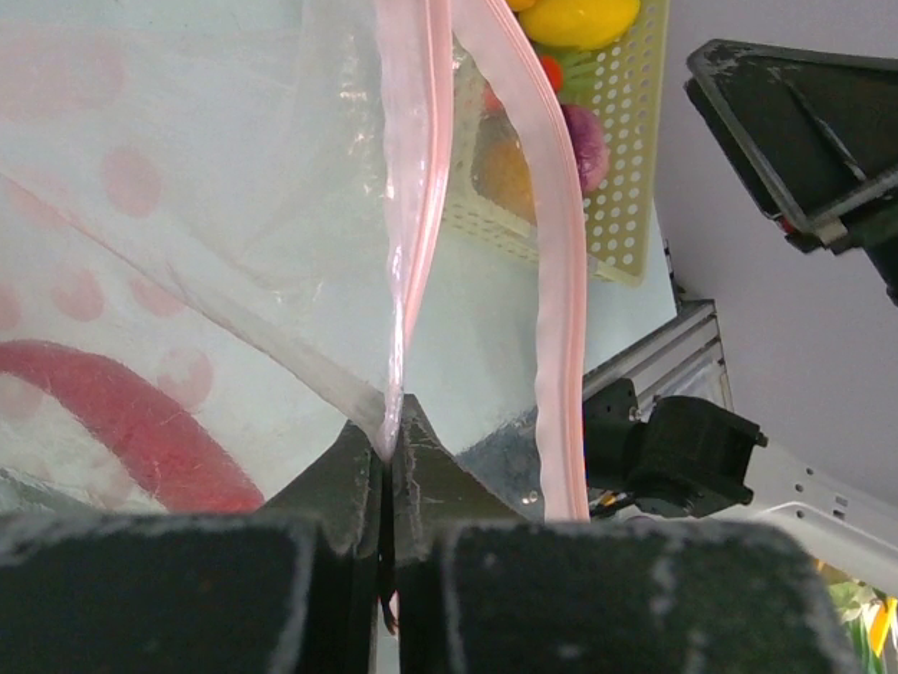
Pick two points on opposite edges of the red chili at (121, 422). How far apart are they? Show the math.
Actual size ≈ 3.9 cm
Opposite edges: (106, 446), (148, 383)
Apparent size = √((148 - 106)² + (446 - 383)²) = 76 px
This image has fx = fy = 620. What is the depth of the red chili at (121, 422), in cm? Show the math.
Depth = focal length × actual size / apparent size = 620 × 3.9 / 76 = 31.8 cm
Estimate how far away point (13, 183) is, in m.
0.303
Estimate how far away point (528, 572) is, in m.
0.032
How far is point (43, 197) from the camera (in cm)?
31.0
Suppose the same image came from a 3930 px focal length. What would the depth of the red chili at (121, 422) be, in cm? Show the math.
Depth = focal length × actual size / apparent size = 3930 × 3.9 / 76 = 201.7 cm
